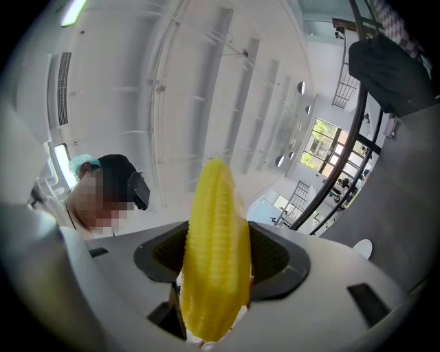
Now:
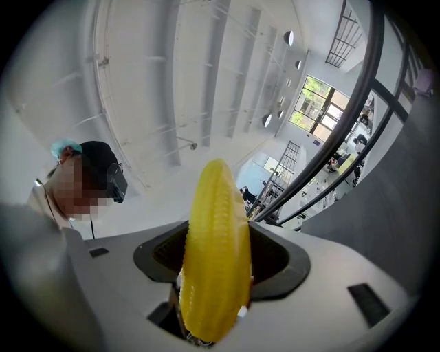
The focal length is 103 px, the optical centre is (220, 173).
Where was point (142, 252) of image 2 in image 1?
on the gripper
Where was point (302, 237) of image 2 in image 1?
on the gripper
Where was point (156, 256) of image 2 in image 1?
on the gripper
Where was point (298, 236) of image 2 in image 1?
on the gripper
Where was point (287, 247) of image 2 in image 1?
on the gripper
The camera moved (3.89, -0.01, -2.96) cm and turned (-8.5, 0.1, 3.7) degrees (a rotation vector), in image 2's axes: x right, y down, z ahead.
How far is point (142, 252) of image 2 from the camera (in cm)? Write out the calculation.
Same point in image 1: it moves with the camera, so can't triangulate
Depth by eye ≈ 4.8 cm
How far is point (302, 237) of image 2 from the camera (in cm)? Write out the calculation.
Same point in image 1: it moves with the camera, so can't triangulate
Depth by eye ≈ 6.2 cm
